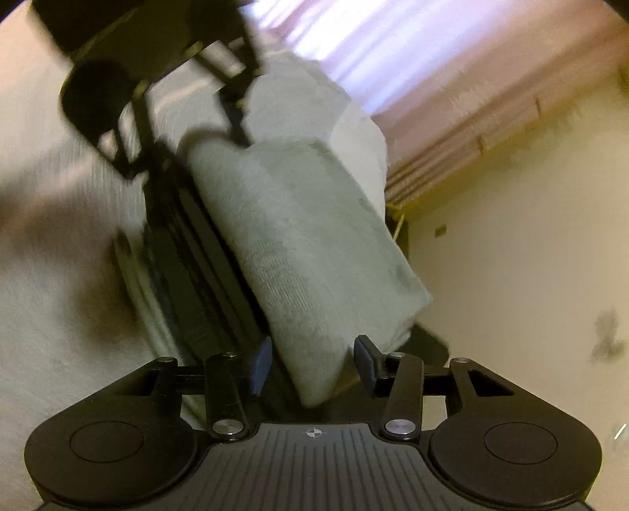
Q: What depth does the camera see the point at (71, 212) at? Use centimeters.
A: 22.6 cm.
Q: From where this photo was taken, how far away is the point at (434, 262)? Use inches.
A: 65.3 in.
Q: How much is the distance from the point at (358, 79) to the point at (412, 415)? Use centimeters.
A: 172.8 cm.
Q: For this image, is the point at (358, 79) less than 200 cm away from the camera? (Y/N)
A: Y.
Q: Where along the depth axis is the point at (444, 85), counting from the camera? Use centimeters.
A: 126.4 cm.
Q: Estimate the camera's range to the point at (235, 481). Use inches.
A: 1.7 in.
